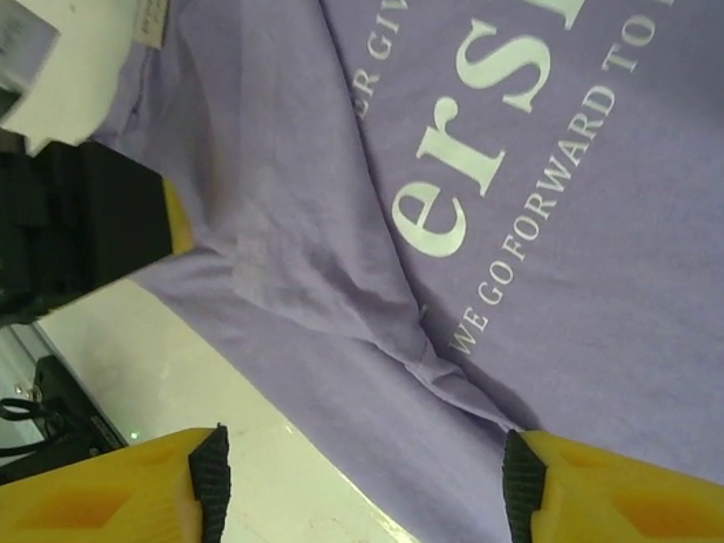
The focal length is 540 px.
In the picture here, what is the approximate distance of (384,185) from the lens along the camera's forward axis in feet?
0.701

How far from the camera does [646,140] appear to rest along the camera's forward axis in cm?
15.6

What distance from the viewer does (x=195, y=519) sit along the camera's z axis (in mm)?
79

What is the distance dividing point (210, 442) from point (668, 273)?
0.139 meters

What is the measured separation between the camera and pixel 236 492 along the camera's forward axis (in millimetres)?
306

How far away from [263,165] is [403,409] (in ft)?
0.410

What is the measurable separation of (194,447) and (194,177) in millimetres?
221

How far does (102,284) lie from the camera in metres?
0.203

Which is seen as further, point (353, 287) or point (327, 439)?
point (327, 439)

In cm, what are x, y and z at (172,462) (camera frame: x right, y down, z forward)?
(-2.7, 2.7, 7.6)

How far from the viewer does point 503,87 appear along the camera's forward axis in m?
0.178

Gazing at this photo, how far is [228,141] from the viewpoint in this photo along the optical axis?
0.849 ft

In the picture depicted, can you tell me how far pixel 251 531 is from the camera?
0.304 meters

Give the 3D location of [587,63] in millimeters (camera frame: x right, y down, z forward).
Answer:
(69, -63, 162)

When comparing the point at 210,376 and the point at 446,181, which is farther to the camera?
the point at 210,376

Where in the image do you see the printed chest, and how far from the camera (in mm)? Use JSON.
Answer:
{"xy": [513, 84], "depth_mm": 176}

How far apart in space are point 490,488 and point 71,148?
0.687ft

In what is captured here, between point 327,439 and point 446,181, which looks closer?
point 446,181
